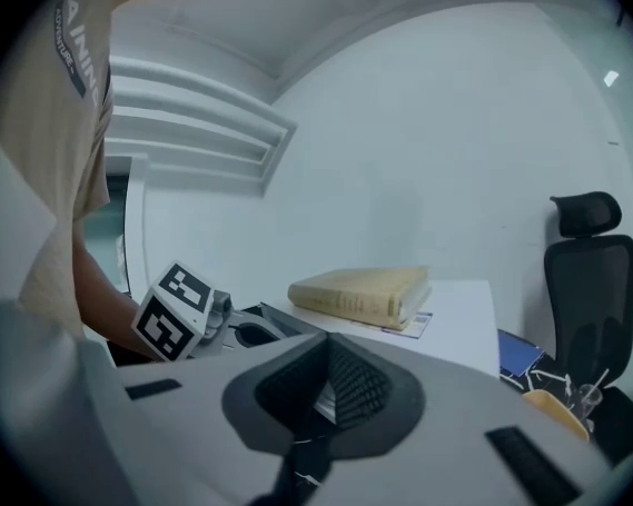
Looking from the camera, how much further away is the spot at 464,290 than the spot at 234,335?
Approx. 0.041 meters.
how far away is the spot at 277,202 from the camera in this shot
Approx. 1.273 meters.
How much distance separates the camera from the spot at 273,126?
Approx. 1.145 meters.
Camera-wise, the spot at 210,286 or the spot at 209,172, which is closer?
The spot at 210,286.
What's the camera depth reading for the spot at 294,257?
Approx. 1.184 meters.
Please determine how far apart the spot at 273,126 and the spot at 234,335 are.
Approx. 1.496 meters.
